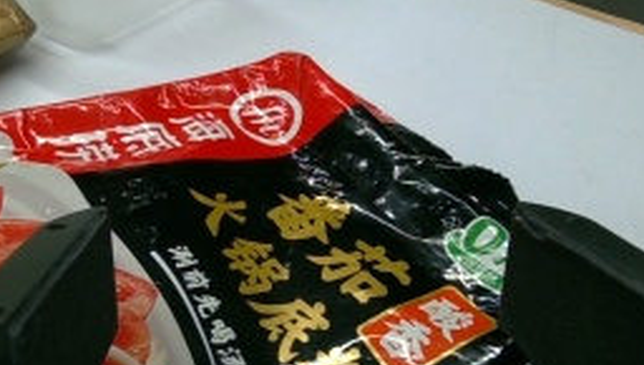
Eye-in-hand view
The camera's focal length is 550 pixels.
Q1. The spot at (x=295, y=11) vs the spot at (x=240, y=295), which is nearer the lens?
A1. spot at (x=240, y=295)

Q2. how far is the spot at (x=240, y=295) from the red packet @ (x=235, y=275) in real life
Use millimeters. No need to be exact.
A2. 6

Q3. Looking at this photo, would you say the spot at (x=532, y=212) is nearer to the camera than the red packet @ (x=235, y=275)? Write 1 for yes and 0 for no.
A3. 1

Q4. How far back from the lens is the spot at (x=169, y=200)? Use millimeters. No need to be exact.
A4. 150

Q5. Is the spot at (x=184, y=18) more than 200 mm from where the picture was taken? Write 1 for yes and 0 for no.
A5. 1

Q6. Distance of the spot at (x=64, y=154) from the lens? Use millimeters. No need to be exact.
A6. 155

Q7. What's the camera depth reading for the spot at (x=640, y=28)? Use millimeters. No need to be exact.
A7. 441

